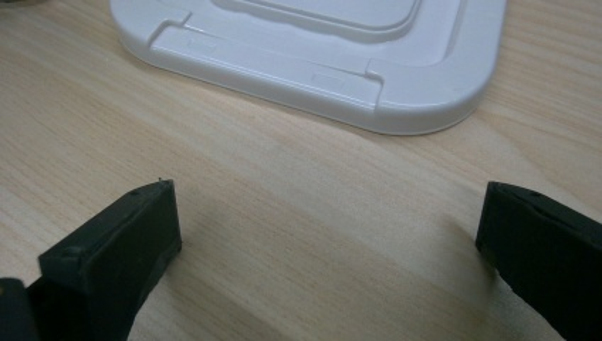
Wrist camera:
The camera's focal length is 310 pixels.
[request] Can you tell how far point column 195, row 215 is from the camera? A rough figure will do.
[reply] Approximately 101 millimetres.
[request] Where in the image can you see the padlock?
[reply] Can't see any padlock.
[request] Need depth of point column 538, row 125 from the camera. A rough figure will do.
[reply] Approximately 117 millimetres.
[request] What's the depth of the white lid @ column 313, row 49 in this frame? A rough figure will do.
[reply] Approximately 126 millimetres.
